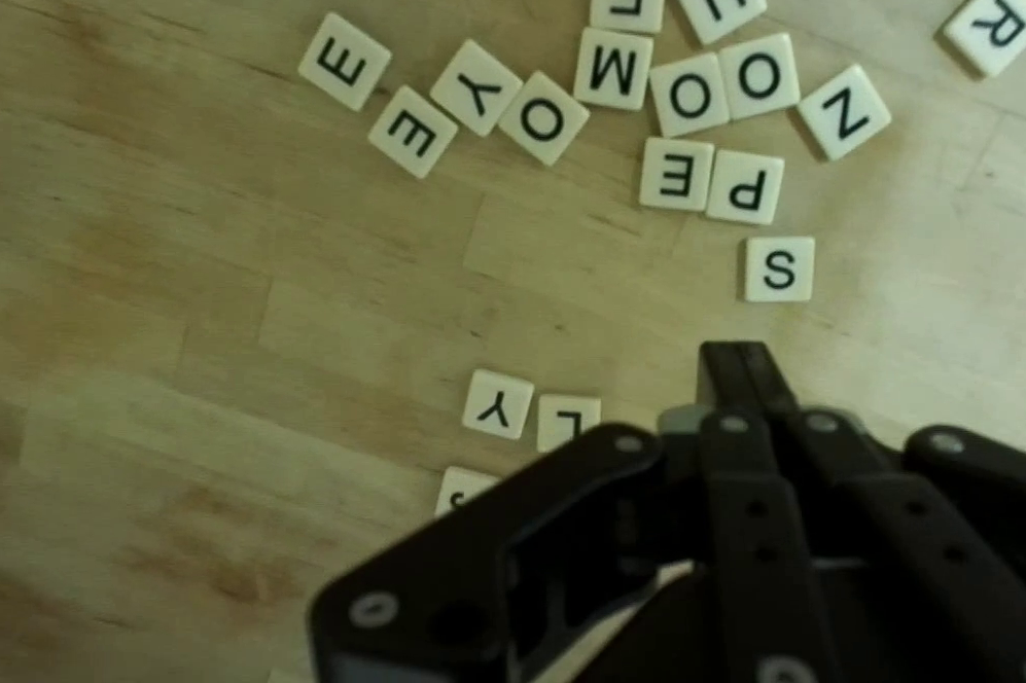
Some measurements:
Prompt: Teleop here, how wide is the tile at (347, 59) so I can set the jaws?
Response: 1.9 cm

